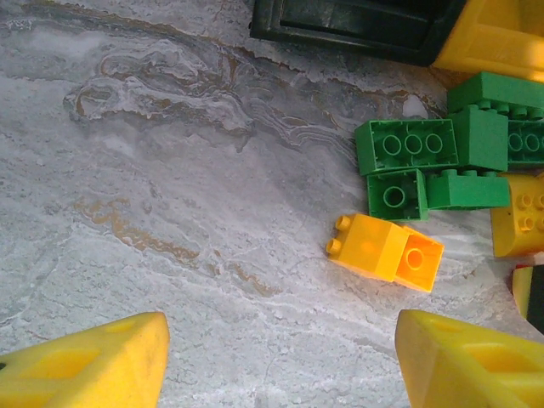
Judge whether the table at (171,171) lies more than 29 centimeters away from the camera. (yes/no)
No
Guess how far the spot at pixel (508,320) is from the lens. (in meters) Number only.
0.244
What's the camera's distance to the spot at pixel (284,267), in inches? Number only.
8.1
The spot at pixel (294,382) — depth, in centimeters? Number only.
19.9
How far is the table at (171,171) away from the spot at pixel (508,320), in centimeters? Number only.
26.1
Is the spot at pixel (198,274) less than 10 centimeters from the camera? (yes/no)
No
